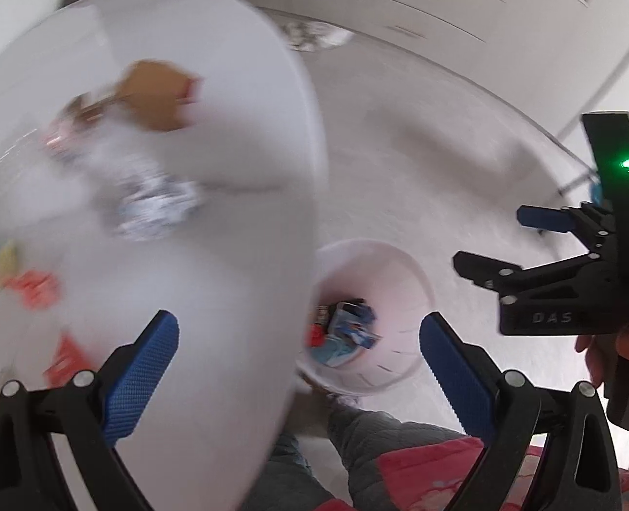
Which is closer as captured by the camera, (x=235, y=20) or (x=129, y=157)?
(x=129, y=157)

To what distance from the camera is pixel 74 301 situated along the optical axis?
0.19m

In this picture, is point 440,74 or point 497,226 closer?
point 497,226

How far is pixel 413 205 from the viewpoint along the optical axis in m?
1.10

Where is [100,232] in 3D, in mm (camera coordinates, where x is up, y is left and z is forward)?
(18, 189, 216)

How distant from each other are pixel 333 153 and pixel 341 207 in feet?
0.78

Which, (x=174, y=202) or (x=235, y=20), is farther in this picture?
(x=235, y=20)

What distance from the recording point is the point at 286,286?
22.1 centimetres

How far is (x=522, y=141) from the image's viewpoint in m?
1.34

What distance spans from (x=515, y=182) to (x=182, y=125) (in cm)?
152.5

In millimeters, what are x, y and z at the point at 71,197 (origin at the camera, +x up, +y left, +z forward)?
(54, 241, 222)

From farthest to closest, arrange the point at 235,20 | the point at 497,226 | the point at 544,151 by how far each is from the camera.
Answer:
the point at 544,151, the point at 497,226, the point at 235,20

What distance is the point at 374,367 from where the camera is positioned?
20.50 inches

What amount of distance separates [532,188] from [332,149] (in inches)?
42.34

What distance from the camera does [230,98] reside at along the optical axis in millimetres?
273

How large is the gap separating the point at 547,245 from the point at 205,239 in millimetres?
1530

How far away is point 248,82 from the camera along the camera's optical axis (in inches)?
11.15

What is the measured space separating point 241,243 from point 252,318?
5.8 centimetres

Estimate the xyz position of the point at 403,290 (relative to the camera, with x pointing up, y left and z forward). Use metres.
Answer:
(-0.065, -0.164, 0.537)

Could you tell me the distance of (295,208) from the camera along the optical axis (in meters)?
0.24

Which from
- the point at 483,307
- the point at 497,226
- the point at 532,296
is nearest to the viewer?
the point at 532,296

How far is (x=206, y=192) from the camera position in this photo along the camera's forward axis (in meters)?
0.24

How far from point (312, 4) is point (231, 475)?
6.631ft
